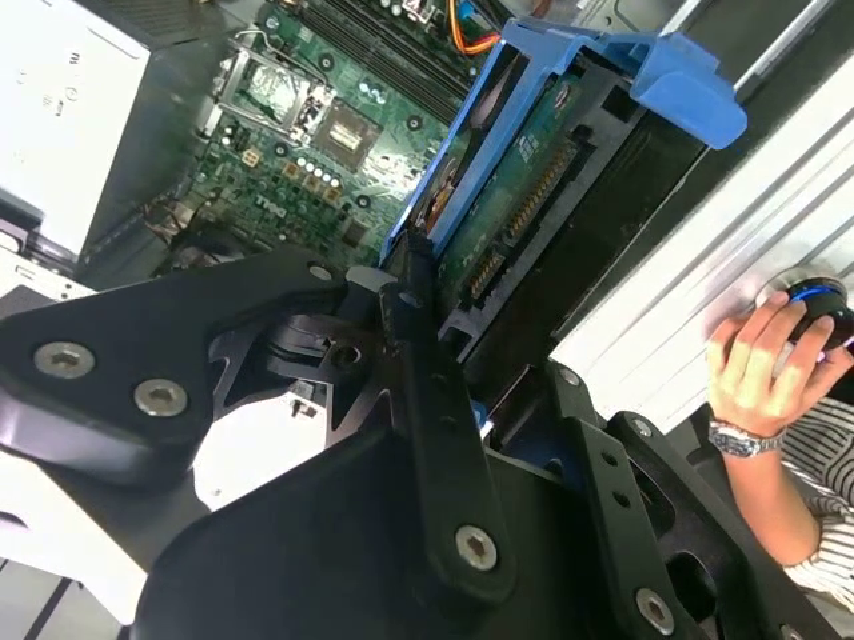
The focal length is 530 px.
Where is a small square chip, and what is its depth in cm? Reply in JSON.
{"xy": [344, 136], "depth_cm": 40.1}
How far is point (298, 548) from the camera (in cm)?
6.3
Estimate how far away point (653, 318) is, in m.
0.506
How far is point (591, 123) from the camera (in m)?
0.105
